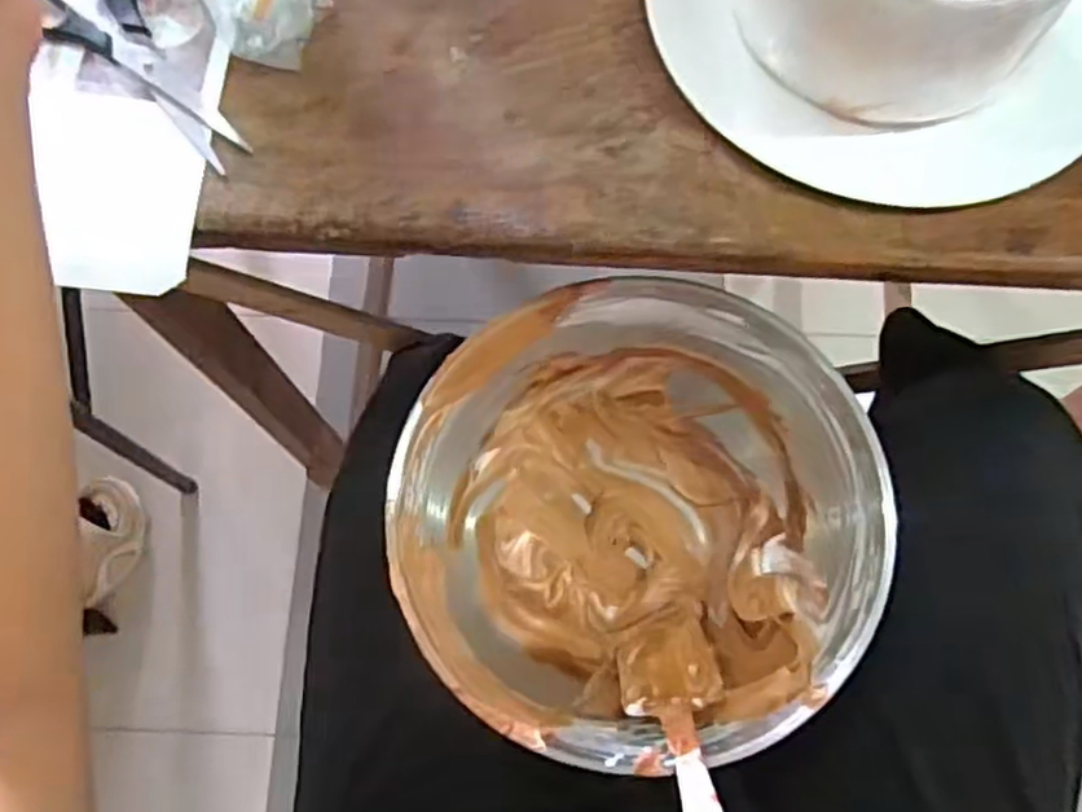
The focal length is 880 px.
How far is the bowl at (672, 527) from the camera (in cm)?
47.6
